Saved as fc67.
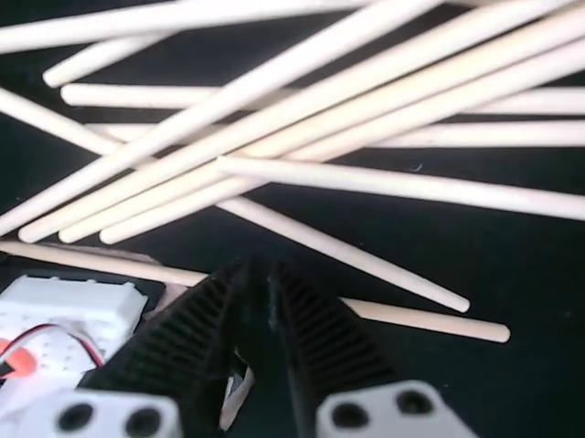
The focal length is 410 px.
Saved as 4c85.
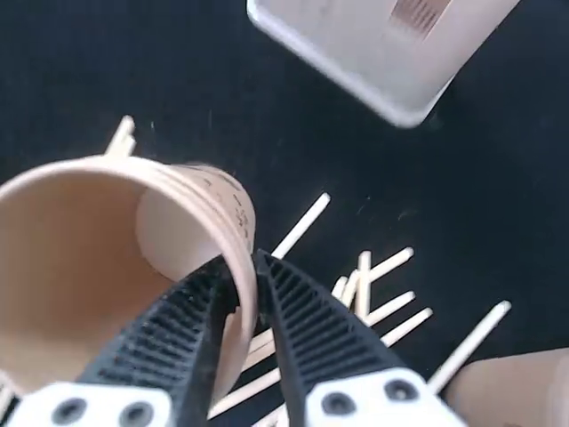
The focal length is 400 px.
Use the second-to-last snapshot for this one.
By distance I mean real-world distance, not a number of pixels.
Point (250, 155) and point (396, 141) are four centimetres apart.
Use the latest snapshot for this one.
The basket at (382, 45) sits twenty-two centimetres from the camera.
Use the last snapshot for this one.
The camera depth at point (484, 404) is eighteen centimetres.
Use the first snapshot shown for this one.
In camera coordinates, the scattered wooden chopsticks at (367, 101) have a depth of ten centimetres.
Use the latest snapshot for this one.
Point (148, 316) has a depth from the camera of ten centimetres.
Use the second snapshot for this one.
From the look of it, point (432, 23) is twenty centimetres from the camera.
